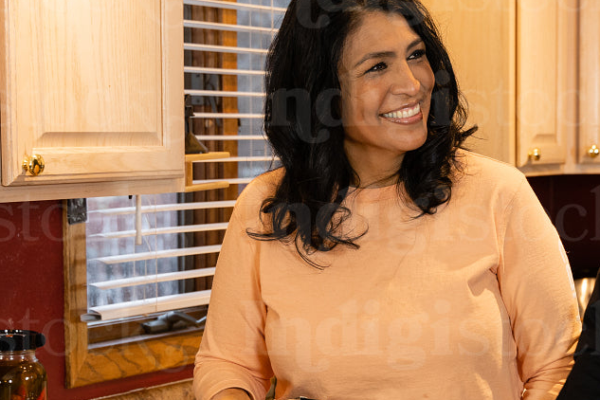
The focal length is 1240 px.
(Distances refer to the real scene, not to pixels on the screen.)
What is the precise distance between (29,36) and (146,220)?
2.76 feet

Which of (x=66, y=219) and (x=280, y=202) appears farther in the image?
(x=66, y=219)

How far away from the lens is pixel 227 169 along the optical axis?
2.86 m

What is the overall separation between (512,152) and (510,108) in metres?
0.11

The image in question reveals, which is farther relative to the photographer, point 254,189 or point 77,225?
point 77,225

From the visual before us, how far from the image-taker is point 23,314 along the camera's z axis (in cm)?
243

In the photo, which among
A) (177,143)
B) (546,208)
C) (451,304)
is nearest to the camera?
(451,304)

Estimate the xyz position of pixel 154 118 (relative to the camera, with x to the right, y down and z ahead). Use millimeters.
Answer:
(-242, -134, 2141)

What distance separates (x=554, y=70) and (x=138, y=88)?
140 centimetres

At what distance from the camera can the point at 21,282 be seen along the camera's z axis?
2428 mm

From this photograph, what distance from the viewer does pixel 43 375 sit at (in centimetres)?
226

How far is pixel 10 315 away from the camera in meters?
2.41

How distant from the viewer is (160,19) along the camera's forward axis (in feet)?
7.04

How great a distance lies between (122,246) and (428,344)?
102cm

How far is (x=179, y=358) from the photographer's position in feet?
8.96

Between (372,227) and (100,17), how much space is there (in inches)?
21.8

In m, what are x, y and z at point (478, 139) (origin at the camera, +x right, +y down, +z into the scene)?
(0.44, -0.15, 3.05)

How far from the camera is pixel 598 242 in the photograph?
3.92m

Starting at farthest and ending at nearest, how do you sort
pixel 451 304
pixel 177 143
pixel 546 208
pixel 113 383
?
pixel 546 208 > pixel 113 383 > pixel 177 143 > pixel 451 304

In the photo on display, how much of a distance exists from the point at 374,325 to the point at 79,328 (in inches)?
35.6

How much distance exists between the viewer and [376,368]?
1800mm

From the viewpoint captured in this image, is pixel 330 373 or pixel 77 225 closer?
pixel 330 373

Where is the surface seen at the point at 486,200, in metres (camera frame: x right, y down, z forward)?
(0.28, 0.00, 1.86)
